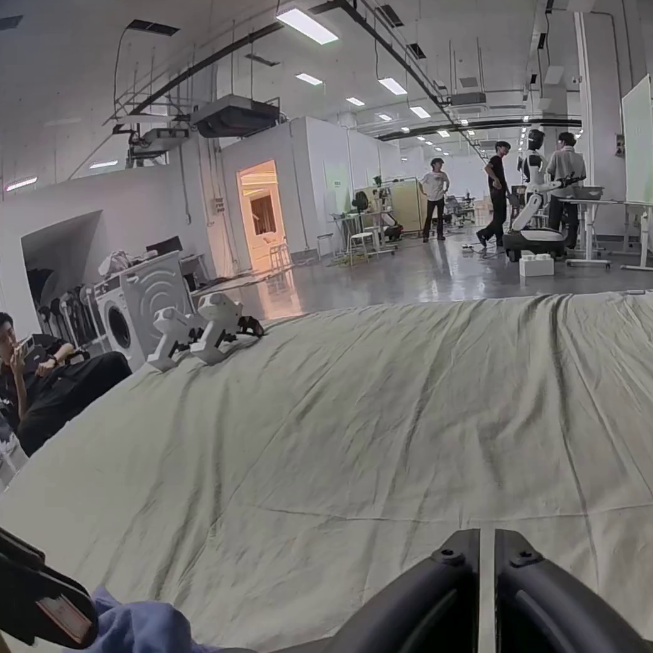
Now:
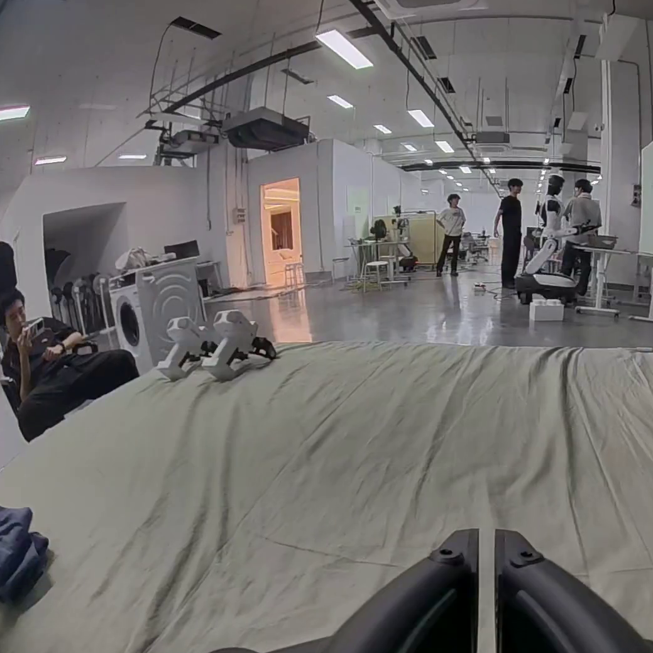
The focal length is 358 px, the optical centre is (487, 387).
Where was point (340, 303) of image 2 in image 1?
[329, 279]
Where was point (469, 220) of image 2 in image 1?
[453, 184]
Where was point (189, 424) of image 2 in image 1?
[181, 409]
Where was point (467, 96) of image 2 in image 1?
[438, 60]
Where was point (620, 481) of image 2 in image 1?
[615, 418]
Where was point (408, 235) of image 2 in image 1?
[391, 205]
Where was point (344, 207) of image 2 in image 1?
[324, 183]
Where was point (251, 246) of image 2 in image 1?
[233, 234]
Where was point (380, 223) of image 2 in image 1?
[361, 195]
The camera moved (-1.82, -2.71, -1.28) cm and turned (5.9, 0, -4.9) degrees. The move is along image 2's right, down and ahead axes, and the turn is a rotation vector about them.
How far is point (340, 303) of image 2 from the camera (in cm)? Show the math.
Same point in image 1: (329, 279)
Lens distortion: too large to triangulate
Depth ≈ 464.0 cm
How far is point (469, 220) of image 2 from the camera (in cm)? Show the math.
Same point in image 1: (453, 184)
Lens distortion: too large to triangulate
Depth ≈ 651.4 cm
